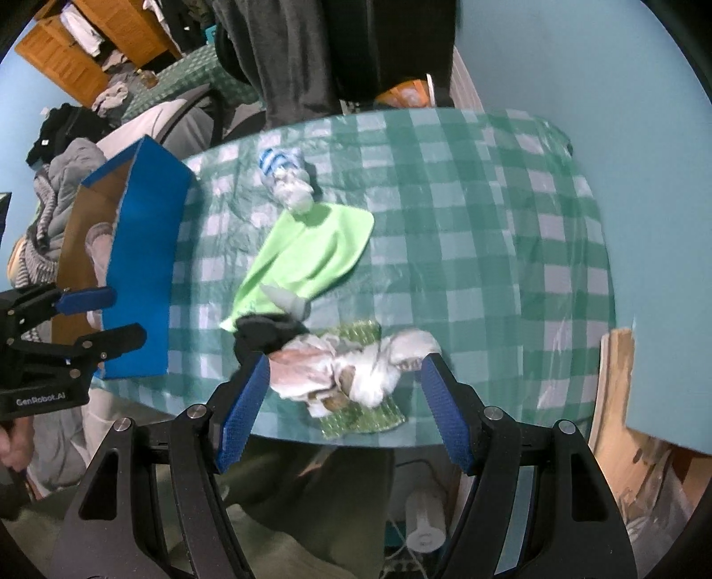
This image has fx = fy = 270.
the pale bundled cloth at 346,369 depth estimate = 8.2 in
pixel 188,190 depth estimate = 13.7 in
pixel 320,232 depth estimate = 11.2 in
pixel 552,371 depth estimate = 8.2 in
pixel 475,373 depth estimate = 9.0 in
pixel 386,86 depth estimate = 29.7 in
